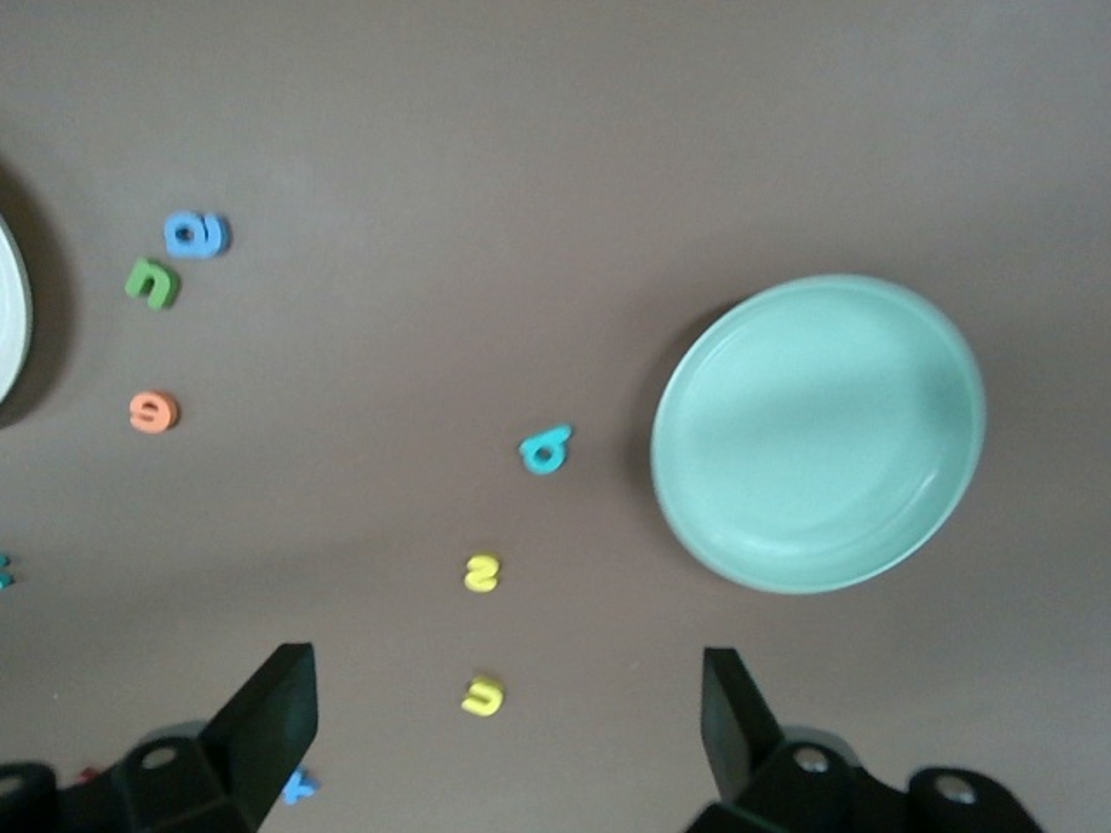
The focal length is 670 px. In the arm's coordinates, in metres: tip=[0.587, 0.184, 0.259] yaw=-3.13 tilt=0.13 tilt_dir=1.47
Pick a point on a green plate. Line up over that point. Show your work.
Green plate: pixel (820, 426)
Going straight down, the gripper lands at: (544, 410)
Gap right in the image ≈ 0.173 m
Gap up in the image ≈ -0.011 m
Image right, in the arm's axes = (cos(yaw), sin(yaw)) = (cos(-3.13), sin(-3.13)) = (-1.000, -0.012)
Image up, in the arm's axes = (-sin(yaw), cos(yaw)) = (0.012, -1.000)
Move = gap right × image right + gap up × image up = 0.173 × (-1.000, -0.012) + (-0.011) × (0.012, -1.000) = (-0.173, 0.009) m
New position = tip + move = (0.587, 0.184) + (-0.173, 0.009) = (0.414, 0.193) m
Length of the move = √((-0.173)² + 0.009²) = 0.173 m
Lined up already (within 0.02 m)? 0.173 ≥ 0.02, so no
